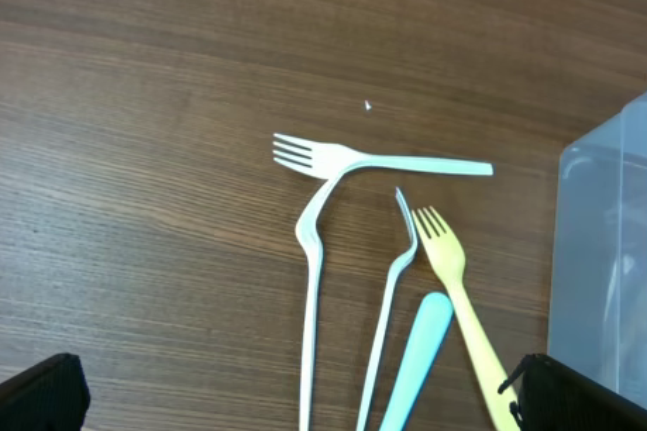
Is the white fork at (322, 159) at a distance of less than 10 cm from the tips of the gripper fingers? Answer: nope
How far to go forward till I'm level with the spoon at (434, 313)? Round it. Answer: For the fingertips to be even with the spoon at (434, 313), the arm must advance 17 cm.
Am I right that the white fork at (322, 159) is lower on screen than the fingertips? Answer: Nope.
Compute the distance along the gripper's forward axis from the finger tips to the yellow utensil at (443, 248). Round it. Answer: The forward distance from the fingertips along the gripper's pointing direction to the yellow utensil at (443, 248) is 20 cm.
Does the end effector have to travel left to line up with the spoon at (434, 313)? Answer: nope
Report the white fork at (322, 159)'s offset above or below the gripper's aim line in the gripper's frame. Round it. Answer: In the gripper frame, the vertical correction needed to align with the white fork at (322, 159) is 4 cm down.
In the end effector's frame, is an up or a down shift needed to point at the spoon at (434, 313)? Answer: In the gripper's frame, the vertical direction toward the spoon at (434, 313) is down.
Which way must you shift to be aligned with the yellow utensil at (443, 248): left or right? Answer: To line up with the yellow utensil at (443, 248), the gripper must shift right.
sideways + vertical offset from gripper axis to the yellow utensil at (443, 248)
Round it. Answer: The alignment correction needed for the yellow utensil at (443, 248) in the gripper's own frame is 9 cm right and 9 cm down.
